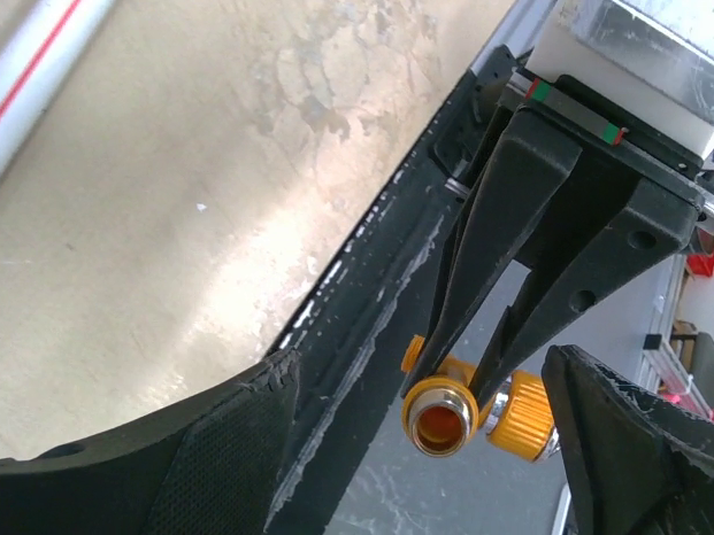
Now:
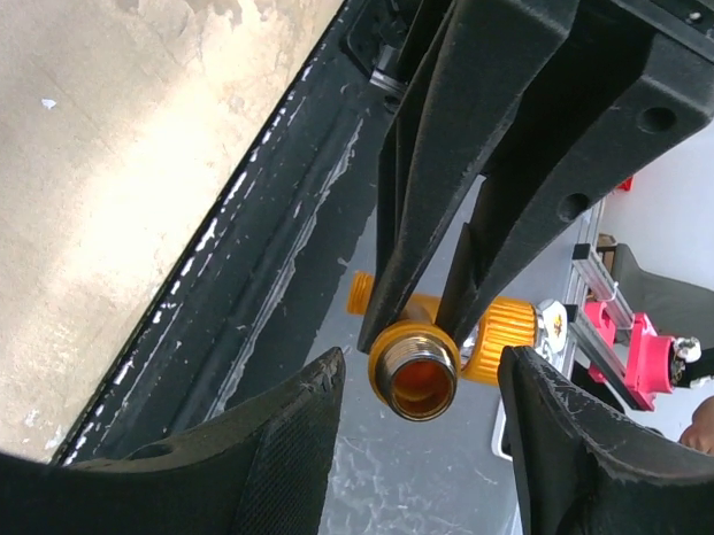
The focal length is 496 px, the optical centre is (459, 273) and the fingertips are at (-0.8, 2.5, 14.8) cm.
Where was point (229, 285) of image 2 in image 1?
[317, 359]
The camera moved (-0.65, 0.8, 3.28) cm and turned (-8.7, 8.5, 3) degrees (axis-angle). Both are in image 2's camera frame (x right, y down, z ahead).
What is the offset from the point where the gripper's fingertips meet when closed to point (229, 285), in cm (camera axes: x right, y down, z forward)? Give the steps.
Same point in image 1: (317, 359)
Lens distortion: small, but the point shifts too little to triangulate reliably
Depth ≈ 32.8 cm
Right of the camera = (x − centre x) × depth ÷ focal length = (229 − 459) × 32.8 ÷ 496 = -15.2 cm
Down from the camera = (y − centre y) × depth ÷ focal length = (285 − 273) × 32.8 ÷ 496 = 0.8 cm
From the fingertips = (right, down, depth) − fingertips = (-15.2, 0.8, 32.8) − (-0.8, 2.5, 14.8) = (-14.4, -1.7, 18.0) cm
Between the fingers? no
